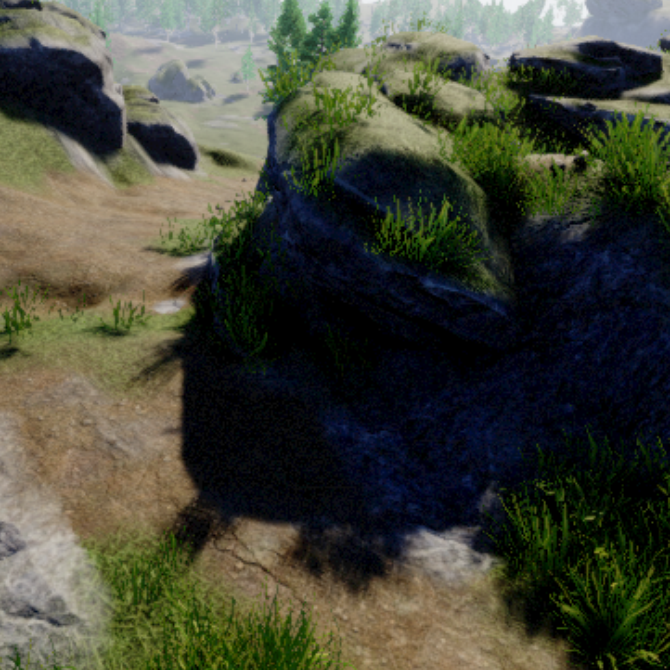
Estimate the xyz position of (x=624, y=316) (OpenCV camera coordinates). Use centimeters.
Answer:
(298, -25, 652)

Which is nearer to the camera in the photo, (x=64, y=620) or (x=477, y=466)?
(x=64, y=620)

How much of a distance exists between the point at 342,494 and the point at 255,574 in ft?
4.29

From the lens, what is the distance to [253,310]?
29.9 ft

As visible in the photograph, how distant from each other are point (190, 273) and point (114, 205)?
855cm

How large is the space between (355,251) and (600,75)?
11.6 metres

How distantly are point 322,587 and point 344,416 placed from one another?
2.39 metres

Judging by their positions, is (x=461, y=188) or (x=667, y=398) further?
(x=461, y=188)

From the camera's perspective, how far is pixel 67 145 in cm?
1925

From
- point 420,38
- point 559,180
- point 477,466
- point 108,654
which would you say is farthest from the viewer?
point 420,38

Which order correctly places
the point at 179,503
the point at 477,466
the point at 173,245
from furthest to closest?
1. the point at 173,245
2. the point at 477,466
3. the point at 179,503

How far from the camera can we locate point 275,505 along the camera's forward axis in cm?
613

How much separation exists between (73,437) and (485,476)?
4.46 m

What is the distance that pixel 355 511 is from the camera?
6.22 m

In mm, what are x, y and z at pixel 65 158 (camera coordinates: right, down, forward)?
(-9167, -5991, 18790)

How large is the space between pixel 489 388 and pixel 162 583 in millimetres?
4132

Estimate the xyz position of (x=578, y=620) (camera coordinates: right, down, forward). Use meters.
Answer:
(1.87, 2.17, 5.30)

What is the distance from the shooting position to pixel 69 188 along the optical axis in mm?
17906

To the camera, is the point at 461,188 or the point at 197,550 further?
the point at 461,188

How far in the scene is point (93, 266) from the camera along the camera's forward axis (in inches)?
463

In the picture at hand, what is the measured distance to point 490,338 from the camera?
7.20 metres

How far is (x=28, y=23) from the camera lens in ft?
59.3

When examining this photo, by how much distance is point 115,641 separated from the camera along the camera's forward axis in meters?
4.82
